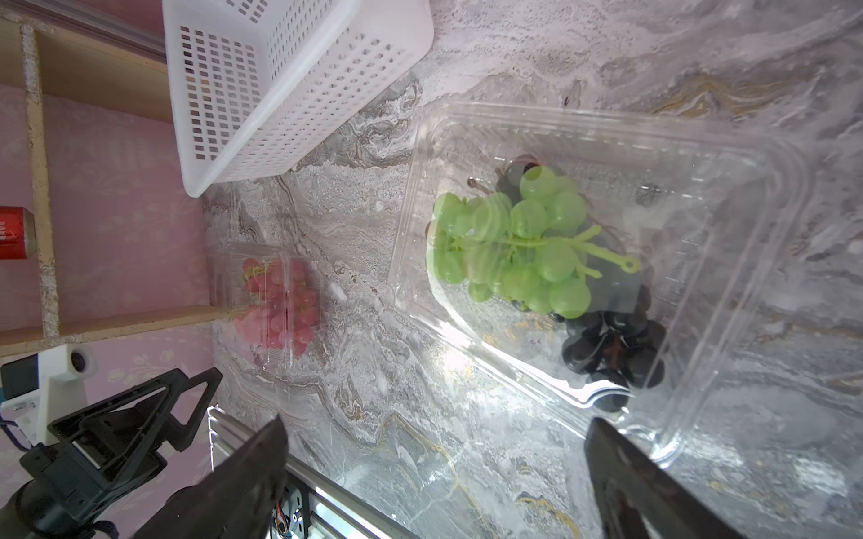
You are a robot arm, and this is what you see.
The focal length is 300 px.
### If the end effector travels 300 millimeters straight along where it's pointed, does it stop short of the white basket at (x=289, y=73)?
no

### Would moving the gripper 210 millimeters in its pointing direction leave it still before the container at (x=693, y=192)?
no

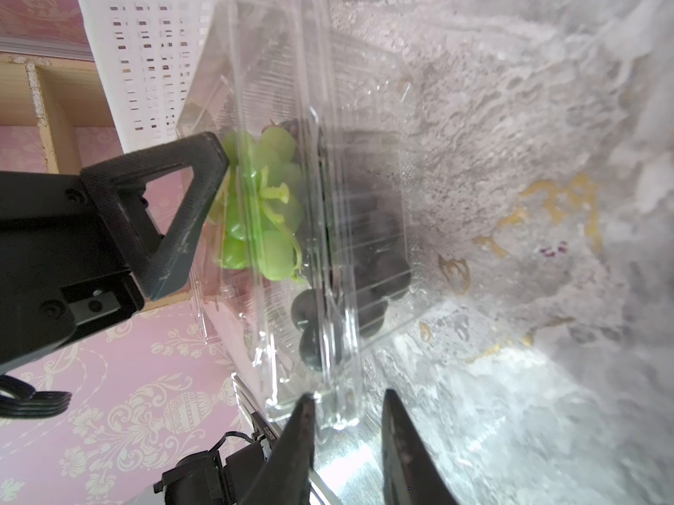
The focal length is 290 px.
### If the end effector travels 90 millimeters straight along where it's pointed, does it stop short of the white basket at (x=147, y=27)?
yes

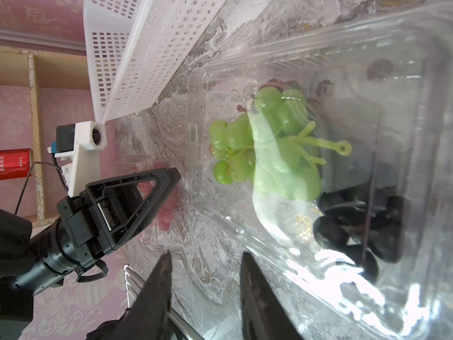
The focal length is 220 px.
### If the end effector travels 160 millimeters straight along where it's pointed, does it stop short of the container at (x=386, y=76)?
no

